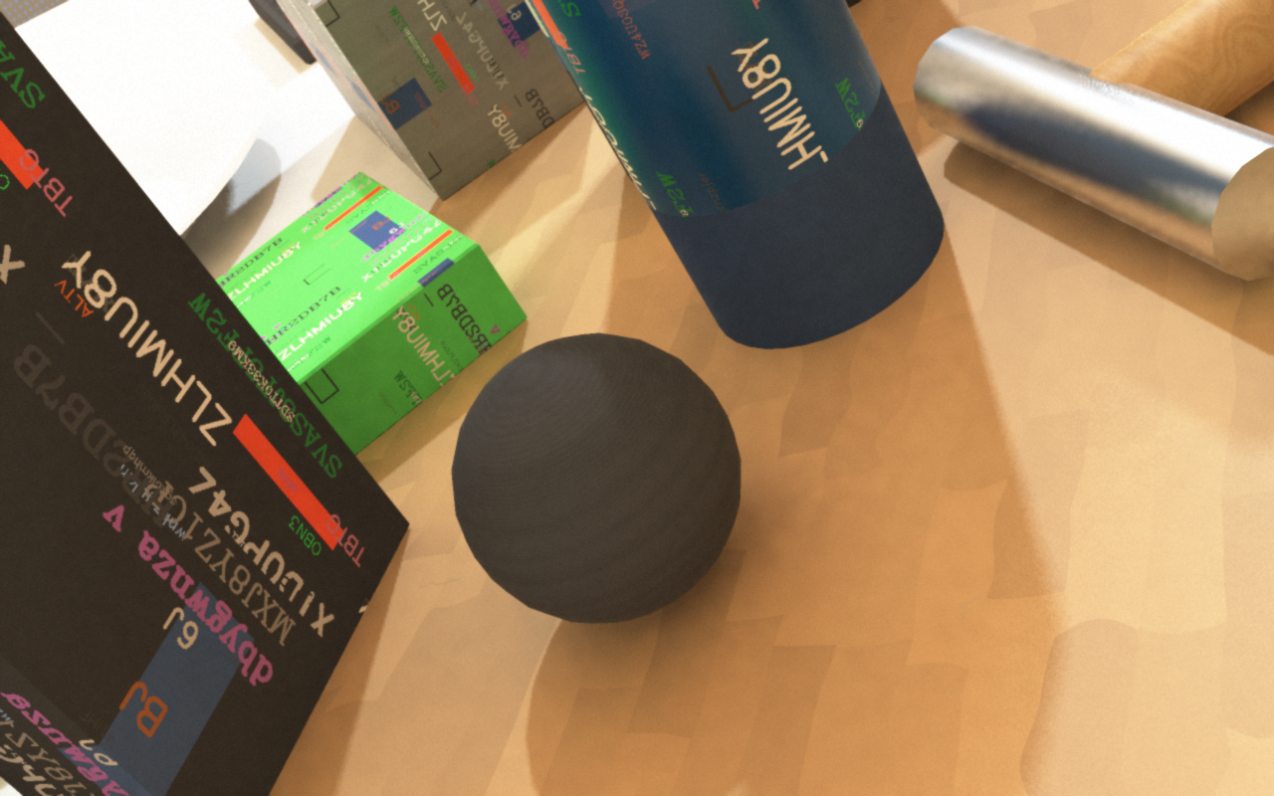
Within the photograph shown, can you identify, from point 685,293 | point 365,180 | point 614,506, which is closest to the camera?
point 614,506

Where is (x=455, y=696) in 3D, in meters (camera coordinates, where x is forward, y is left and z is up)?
(0.324, 0.038, -0.062)

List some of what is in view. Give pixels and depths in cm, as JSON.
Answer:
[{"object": "ball", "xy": [596, 478], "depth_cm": 27.8}]

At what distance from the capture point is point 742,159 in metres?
0.328

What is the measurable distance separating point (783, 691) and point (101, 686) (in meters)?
0.129

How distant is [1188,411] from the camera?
28.5 centimetres

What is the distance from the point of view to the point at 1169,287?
313 mm

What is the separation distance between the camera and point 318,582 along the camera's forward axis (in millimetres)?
350

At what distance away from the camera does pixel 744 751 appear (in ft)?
0.901

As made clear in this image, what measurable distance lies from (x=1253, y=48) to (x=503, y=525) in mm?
189

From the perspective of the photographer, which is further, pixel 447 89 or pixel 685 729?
pixel 447 89

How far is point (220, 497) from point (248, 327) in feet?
0.130

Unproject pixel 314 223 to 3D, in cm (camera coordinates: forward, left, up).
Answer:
(48.2, 10.0, 5.4)

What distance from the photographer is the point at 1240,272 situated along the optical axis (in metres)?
0.297

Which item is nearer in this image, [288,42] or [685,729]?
[685,729]

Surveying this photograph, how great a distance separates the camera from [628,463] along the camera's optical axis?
0.280 metres

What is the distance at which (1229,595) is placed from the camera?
9.85 inches

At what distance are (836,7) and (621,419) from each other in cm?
10.9
